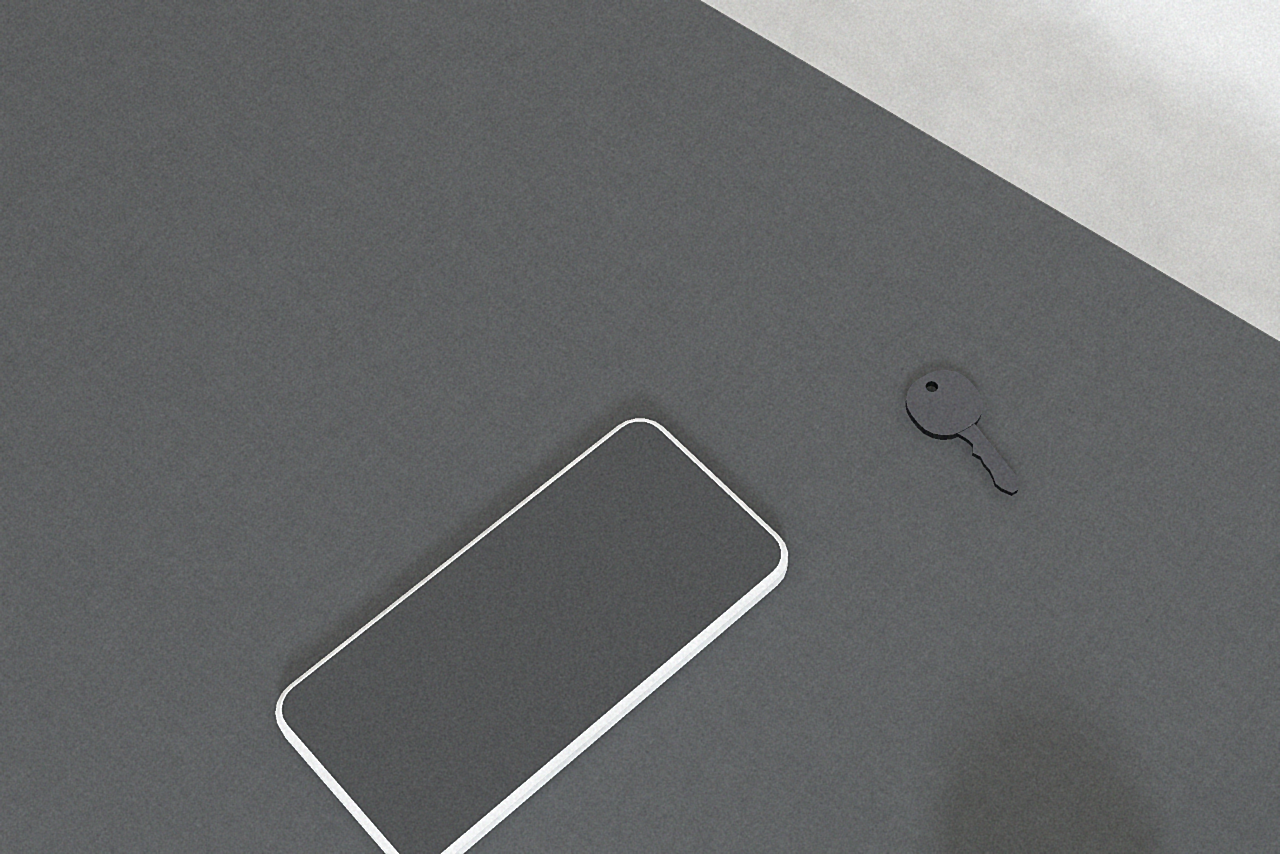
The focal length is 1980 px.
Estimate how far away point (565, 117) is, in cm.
68.9
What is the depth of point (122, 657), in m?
0.591
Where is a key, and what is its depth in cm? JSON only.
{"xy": [957, 420], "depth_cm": 62.0}
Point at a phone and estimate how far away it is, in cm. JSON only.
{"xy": [530, 642], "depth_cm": 58.1}
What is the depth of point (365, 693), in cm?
57.4
